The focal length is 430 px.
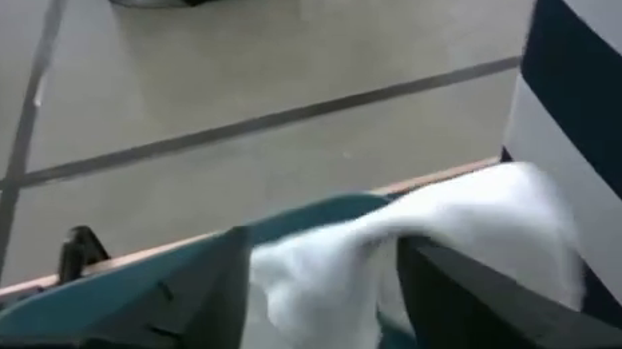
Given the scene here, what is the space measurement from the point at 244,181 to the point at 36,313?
1.499 metres

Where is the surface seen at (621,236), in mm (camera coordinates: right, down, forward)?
(170, 34, 248)

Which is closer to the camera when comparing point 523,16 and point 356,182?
point 356,182

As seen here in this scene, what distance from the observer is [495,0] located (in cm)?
255.1

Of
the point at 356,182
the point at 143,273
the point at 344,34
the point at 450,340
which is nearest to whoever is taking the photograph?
the point at 450,340

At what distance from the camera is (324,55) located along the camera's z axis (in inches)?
89.09

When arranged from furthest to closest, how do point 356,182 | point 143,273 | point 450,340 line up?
1. point 356,182
2. point 143,273
3. point 450,340

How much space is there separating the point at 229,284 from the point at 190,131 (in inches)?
76.03

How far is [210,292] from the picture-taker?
7.1 cm

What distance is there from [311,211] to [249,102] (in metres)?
1.832

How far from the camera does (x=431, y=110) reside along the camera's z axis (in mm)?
1959

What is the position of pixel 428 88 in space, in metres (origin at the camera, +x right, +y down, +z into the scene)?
(0.546, -0.401, 2.060)

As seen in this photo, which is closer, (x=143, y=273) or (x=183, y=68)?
(x=143, y=273)

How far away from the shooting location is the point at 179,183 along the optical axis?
1736mm

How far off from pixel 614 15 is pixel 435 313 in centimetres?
19.3

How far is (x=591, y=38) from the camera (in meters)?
0.224

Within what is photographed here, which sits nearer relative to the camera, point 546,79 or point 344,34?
point 546,79

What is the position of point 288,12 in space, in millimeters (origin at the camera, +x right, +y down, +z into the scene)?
(-140, -965, 2568)

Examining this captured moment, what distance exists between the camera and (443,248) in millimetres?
95

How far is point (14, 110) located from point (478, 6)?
2.578 metres

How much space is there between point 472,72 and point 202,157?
1338 millimetres

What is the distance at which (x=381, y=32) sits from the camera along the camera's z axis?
2382mm

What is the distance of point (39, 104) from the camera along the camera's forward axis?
2.104m
